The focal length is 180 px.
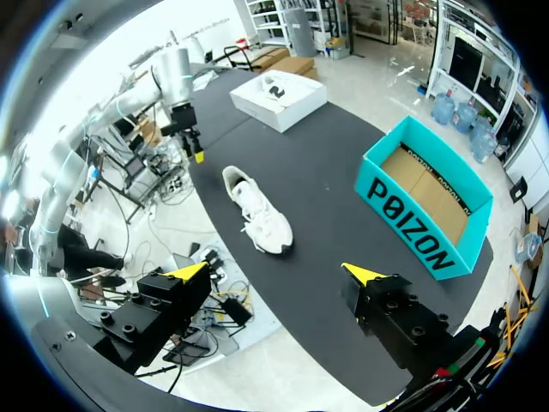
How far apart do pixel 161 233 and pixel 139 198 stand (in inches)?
24.69

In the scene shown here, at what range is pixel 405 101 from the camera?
5.566 ft

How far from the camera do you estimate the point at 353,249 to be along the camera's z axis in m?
0.45

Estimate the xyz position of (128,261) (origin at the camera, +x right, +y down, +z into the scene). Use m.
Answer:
(-1.767, 0.706, 1.553)

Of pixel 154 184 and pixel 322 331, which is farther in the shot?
pixel 154 184

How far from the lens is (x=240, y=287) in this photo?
109.0 cm

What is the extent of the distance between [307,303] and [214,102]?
1.14 metres

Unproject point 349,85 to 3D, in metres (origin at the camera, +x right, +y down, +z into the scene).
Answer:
(1.032, -1.641, 2.016)

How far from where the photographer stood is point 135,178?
159.3 cm

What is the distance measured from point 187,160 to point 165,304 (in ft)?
7.05

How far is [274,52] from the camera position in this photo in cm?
218.5

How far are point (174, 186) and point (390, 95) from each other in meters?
2.96

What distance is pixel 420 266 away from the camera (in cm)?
37.1

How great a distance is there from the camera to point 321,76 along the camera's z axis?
2234mm

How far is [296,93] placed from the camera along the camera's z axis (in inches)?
27.76

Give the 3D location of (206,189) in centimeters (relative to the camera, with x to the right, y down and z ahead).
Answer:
(-26.5, -5.0, 65.5)

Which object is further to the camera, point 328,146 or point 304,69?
point 304,69

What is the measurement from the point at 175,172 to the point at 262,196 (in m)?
1.83

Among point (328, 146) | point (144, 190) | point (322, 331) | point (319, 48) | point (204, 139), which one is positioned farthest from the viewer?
point (319, 48)

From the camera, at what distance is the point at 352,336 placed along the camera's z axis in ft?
1.13

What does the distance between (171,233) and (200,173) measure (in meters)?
1.20

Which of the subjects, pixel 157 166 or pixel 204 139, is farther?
pixel 157 166

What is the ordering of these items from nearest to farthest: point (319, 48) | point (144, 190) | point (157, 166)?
point (144, 190), point (157, 166), point (319, 48)
